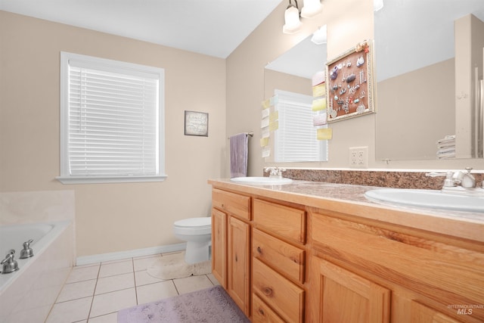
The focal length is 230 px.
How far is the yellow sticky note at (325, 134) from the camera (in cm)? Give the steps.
Edges: (316, 133), (332, 133)
Physical span ~ 10.7 cm
Span in pixels = 332 - 316 = 16 px
Depth = focal length * physical span / span in pixels = 230 * 10.7 / 16 = 153.8 cm
